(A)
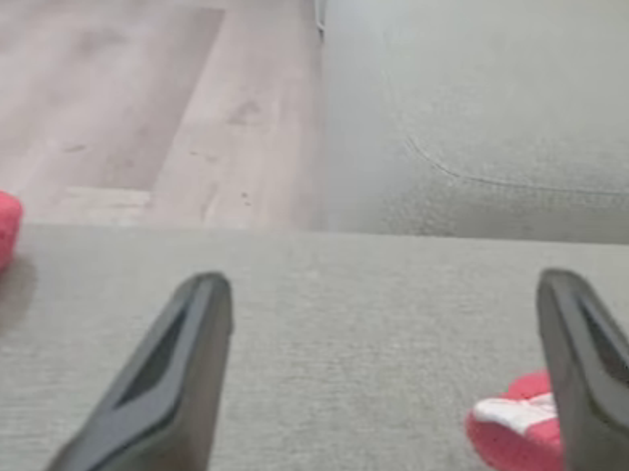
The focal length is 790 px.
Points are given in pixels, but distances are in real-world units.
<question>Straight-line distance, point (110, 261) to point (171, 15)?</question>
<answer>194.4 centimeters</answer>
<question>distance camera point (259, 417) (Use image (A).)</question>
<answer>24.6 centimeters</answer>
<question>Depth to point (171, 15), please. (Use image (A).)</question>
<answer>216.1 centimeters</answer>
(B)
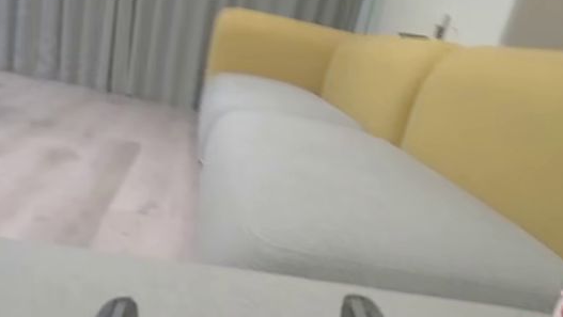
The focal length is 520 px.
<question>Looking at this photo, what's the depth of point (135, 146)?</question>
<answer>233.5 centimeters</answer>
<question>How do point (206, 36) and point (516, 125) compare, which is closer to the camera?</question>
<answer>point (516, 125)</answer>
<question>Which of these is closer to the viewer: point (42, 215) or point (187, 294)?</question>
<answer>point (187, 294)</answer>
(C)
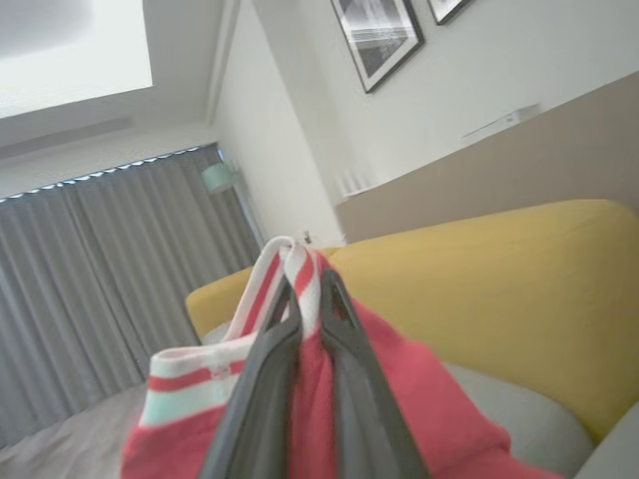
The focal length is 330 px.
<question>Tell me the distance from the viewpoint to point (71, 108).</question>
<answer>253.7 centimeters</answer>
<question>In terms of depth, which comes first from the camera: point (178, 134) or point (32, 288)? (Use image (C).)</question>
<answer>point (32, 288)</answer>
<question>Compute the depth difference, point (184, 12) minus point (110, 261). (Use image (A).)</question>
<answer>186.5 centimeters</answer>
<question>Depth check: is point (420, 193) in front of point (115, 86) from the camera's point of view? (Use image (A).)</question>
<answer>yes</answer>
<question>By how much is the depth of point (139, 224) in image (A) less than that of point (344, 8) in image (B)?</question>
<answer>265.8 centimeters</answer>
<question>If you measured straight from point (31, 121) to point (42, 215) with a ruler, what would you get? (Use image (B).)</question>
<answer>113.8 centimeters</answer>
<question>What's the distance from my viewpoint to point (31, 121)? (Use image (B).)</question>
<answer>237.3 centimeters</answer>
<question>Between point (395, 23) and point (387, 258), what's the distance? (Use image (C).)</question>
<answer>104.2 centimeters</answer>
